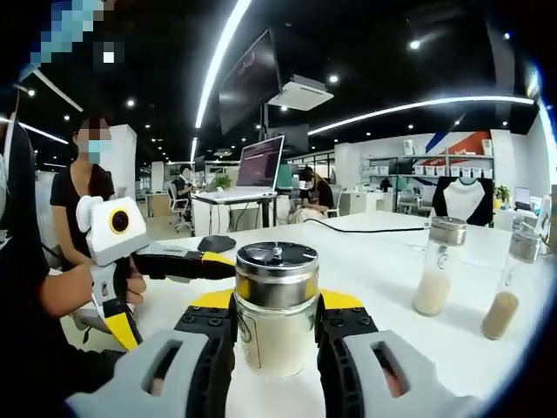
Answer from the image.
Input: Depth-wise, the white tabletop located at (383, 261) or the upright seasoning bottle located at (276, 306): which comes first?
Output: upright seasoning bottle
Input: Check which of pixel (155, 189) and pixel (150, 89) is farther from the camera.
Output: pixel (155, 189)
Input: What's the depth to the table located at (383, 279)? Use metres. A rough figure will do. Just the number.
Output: 0.3
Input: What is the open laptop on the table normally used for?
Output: Computer work
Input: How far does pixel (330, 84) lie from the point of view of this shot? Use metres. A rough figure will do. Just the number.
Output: 2.9
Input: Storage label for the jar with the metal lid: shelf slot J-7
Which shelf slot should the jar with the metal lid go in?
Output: The jar with the metal lid should go in shelf slot J-7.
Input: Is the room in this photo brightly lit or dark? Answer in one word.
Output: Bright
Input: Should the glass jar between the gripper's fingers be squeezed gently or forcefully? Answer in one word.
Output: Gently
